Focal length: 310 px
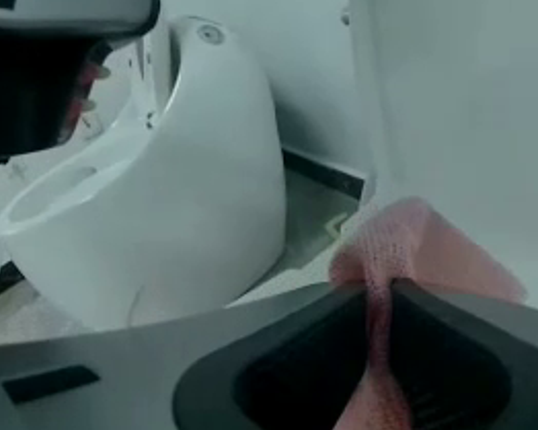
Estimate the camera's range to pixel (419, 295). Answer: 9.2 centimeters
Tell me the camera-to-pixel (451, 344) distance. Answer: 7.1 centimeters
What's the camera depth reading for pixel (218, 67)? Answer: 56.5 centimeters
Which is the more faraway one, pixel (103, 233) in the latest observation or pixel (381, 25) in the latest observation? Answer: pixel (103, 233) in the latest observation
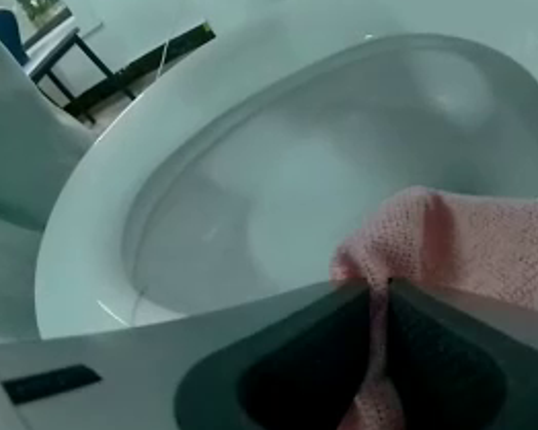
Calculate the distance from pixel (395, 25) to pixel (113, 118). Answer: 156.0 centimeters
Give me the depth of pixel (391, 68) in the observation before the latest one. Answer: 17.5 centimeters
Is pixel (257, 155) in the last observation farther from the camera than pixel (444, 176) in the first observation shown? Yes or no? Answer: yes
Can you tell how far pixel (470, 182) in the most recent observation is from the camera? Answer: 32.5 centimeters
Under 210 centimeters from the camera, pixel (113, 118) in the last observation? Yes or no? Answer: yes
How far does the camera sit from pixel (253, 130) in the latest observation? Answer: 32.9 centimeters
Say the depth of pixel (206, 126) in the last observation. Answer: 27.2 centimeters
